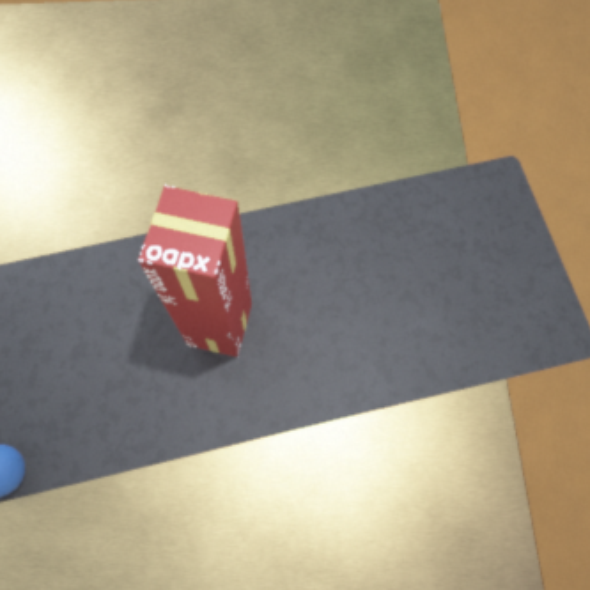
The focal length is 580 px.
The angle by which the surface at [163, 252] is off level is 0°.
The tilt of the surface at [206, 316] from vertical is 0°.
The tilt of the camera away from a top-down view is 20°.
